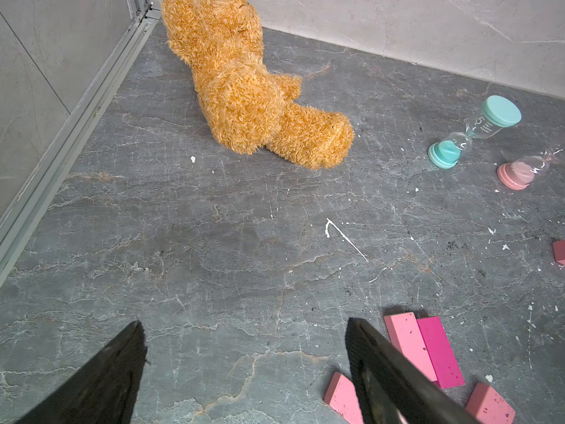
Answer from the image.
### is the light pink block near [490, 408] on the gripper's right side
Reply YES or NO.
YES.

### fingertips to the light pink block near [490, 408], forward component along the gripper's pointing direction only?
5.9 centimetres in the pointing direction.

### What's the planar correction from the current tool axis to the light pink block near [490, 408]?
It's 23.6 centimetres to the right and 18.3 centimetres down.

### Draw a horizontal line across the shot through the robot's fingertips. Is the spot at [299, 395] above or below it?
The spot at [299, 395] appears below the robot's fingertips in the shot.

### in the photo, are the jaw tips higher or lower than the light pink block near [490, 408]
The jaw tips are higher in the photo.

